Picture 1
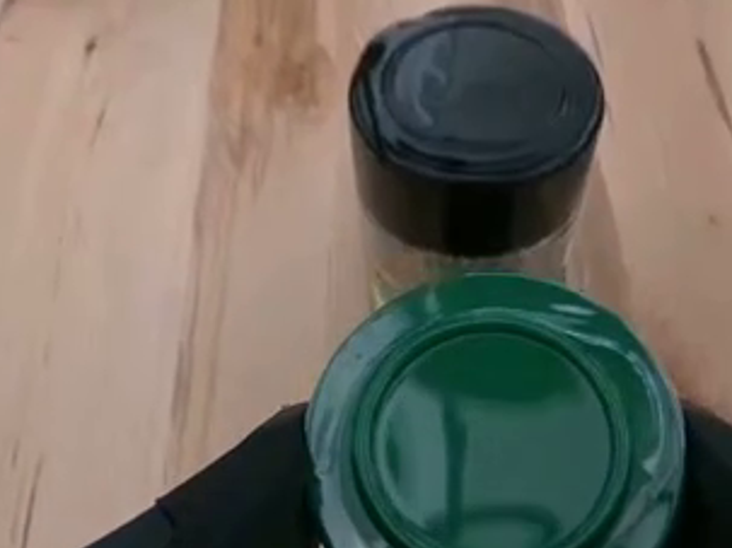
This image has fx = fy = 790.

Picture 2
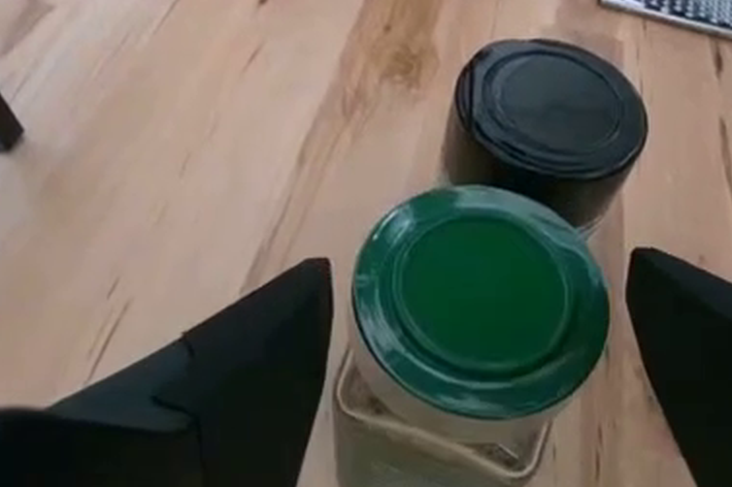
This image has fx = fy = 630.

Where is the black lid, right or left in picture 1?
Right
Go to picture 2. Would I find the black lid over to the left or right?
Right
